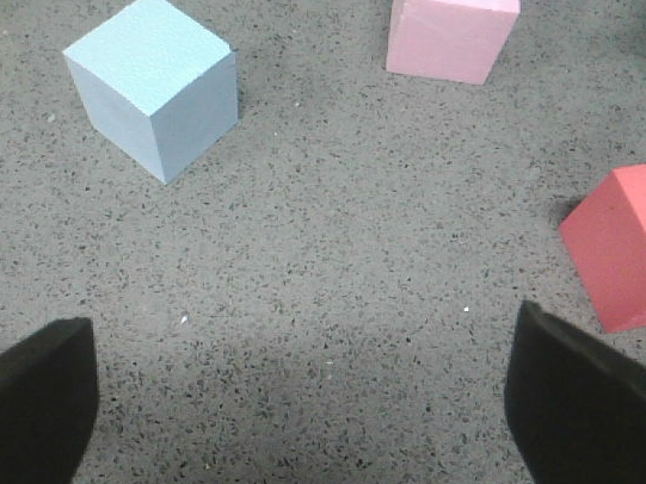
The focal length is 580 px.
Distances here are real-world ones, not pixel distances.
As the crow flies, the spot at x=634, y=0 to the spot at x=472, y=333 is 28.8 cm.
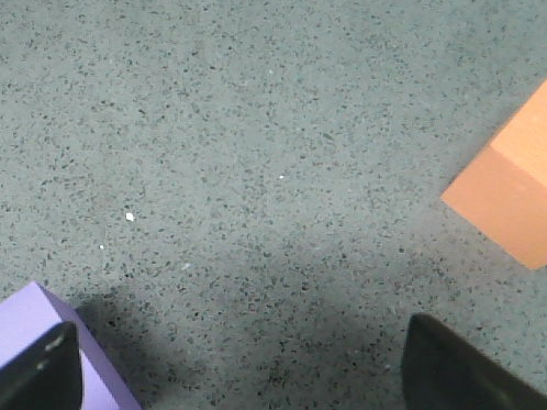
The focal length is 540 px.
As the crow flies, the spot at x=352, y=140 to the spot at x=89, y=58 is 15.8 cm.
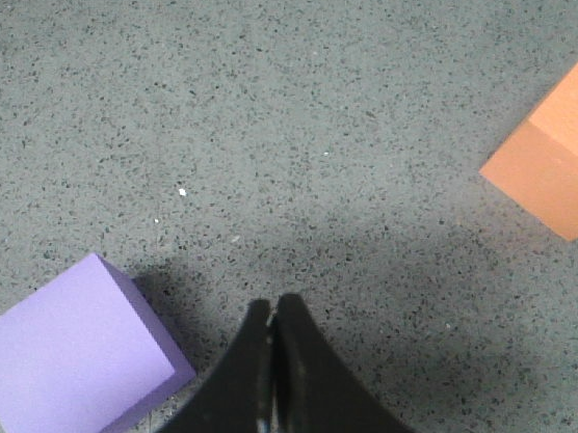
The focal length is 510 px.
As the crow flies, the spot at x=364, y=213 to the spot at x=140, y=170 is 12.6 cm.
